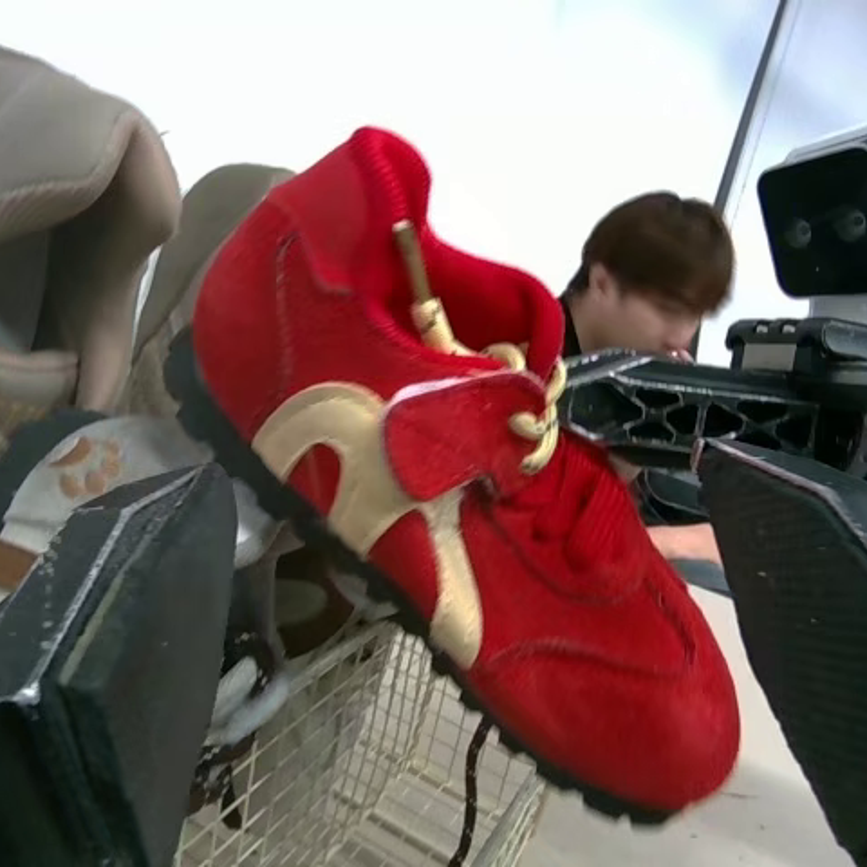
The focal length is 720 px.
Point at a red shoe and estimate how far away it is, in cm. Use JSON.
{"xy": [414, 452], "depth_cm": 13.4}
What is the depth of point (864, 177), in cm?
17.4
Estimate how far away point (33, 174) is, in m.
0.155
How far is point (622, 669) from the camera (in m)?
0.145
